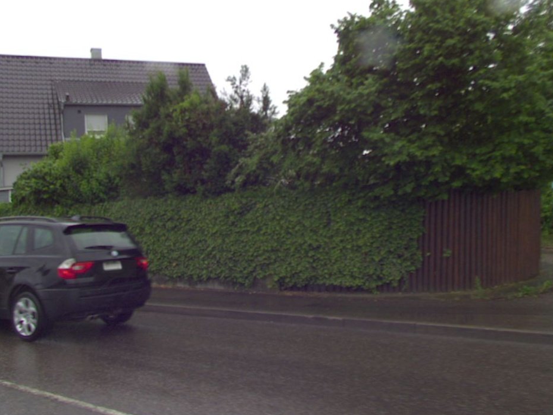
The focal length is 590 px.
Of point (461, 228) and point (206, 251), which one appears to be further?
point (206, 251)

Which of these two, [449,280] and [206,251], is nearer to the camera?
[449,280]

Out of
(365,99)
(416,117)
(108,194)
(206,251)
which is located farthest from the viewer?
(108,194)

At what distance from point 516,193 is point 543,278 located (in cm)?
157

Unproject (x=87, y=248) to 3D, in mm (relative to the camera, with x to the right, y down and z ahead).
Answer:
(-2345, 493, 7177)

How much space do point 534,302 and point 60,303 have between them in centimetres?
720

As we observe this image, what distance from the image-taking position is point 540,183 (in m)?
10.9

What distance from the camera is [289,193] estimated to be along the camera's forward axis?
1118 cm

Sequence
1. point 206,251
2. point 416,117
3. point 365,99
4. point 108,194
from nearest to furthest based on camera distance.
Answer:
point 365,99 < point 416,117 < point 206,251 < point 108,194

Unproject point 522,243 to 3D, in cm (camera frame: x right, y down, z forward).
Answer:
(430, 62, 1095)

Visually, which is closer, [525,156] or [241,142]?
[525,156]

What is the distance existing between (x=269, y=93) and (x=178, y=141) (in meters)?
2.14

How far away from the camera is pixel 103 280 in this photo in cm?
694

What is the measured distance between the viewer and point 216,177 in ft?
38.5

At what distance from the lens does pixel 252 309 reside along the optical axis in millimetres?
11252

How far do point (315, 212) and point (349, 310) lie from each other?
5.95ft

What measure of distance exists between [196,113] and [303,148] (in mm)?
2395

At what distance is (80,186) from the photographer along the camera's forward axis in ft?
44.6

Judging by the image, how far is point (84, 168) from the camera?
13.8 metres

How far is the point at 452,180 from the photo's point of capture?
10.6 metres

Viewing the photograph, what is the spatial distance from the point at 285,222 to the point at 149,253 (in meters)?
4.03

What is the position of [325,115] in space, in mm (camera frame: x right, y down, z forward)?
(816, -1508, 10230)

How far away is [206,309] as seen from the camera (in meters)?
9.65
